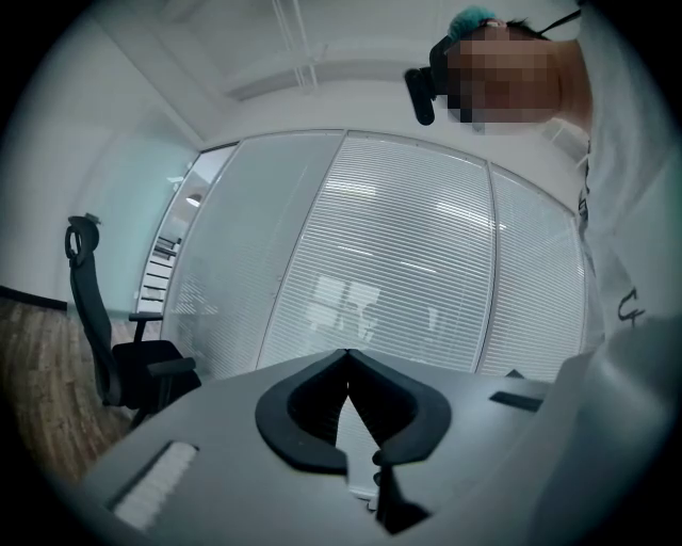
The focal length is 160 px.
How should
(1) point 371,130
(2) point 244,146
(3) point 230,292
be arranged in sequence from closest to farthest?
(3) point 230,292, (1) point 371,130, (2) point 244,146

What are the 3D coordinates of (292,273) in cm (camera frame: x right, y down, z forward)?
(-26.8, 1.1, 85.2)

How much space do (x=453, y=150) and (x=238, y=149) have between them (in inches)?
77.79

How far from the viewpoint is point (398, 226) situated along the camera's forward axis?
2.679 feet

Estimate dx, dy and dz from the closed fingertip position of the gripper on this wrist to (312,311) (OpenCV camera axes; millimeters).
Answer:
(-154, 150, 678)

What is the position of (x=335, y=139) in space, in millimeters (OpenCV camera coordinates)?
(-53, -1035, 1050)

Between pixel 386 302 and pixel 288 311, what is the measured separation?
501 millimetres

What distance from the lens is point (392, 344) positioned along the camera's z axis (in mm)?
693

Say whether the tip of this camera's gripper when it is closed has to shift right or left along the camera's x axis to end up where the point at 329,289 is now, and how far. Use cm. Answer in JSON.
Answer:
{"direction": "left", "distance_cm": 6.8}

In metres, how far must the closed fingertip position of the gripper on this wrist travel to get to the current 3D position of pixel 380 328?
0.669

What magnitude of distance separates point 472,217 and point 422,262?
0.450m

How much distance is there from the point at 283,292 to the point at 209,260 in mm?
710

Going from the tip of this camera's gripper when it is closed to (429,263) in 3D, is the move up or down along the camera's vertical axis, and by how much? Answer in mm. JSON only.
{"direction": "up", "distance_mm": 92}

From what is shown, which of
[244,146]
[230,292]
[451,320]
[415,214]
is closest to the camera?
[451,320]

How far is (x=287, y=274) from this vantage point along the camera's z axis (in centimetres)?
85.7

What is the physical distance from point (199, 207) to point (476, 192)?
2.226m

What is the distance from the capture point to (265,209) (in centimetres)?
99.0

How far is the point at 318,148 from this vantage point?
3.446ft

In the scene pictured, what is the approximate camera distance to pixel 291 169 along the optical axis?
1040 millimetres

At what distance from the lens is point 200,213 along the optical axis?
1.139 metres

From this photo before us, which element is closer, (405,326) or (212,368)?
(405,326)

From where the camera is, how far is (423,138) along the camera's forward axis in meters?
0.909

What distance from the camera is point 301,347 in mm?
757

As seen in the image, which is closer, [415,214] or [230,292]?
[415,214]

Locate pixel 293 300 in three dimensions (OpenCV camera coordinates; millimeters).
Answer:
(-253, 150, 818)

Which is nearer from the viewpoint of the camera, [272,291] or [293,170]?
[272,291]

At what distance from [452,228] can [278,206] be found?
105.8cm
